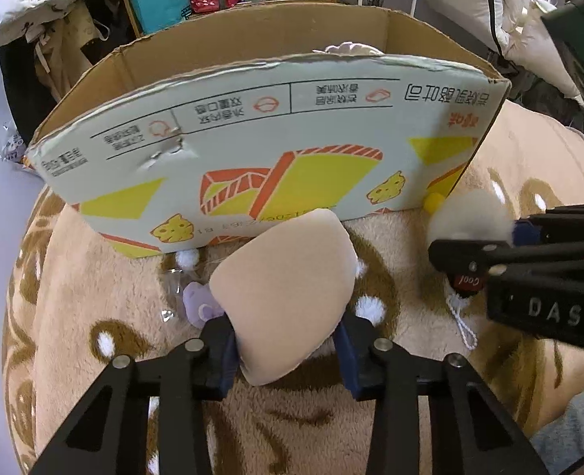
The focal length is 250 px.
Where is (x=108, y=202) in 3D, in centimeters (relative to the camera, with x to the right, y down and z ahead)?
(-9.0, -1.7, 9.9)

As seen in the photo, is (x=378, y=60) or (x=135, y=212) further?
(x=135, y=212)

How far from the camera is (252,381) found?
9.1cm

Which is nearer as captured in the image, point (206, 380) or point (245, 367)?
point (206, 380)

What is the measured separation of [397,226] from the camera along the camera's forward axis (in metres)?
0.17

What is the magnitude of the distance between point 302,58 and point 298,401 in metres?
0.16

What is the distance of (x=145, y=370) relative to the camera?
6.5 cm

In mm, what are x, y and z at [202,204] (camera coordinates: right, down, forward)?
(-44, -16, 119)

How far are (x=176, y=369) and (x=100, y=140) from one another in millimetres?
85

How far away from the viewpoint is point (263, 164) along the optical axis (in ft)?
0.34

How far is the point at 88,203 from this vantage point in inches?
3.75

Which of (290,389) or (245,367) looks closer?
(245,367)

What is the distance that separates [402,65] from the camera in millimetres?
67

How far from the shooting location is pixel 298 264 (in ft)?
0.33

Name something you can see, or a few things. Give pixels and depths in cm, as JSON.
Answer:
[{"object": "beige cushion", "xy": [284, 293], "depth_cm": 9.6}]

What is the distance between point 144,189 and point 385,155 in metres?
0.12

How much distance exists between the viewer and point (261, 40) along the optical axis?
15.7 cm

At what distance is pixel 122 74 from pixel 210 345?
21.3 cm
